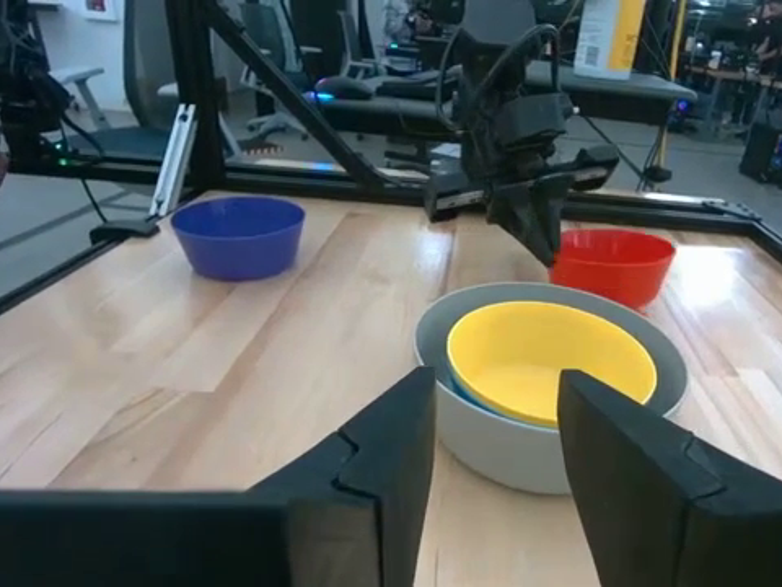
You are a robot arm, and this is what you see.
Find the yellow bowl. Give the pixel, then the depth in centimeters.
[548, 362], 35.7 centimeters

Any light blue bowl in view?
yes

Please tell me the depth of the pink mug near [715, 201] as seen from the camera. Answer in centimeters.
I don't see any pink mug in this image.

